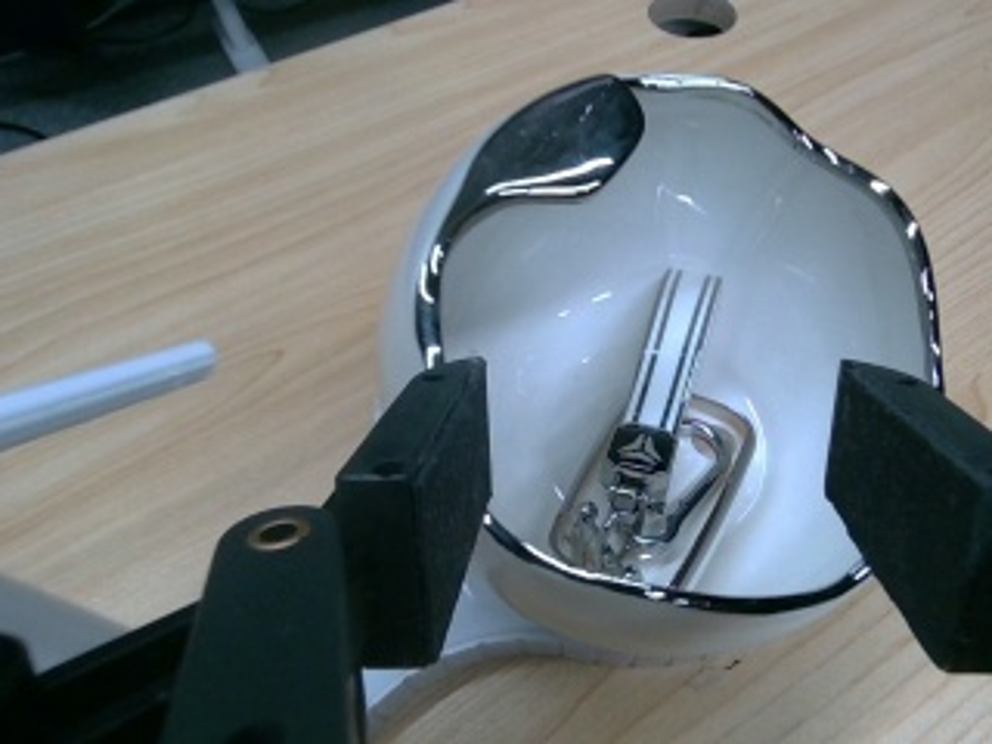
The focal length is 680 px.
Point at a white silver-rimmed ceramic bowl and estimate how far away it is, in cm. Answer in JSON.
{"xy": [661, 255], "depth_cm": 19.8}
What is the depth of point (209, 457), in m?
0.222
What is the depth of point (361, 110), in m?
0.322
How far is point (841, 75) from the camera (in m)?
0.345
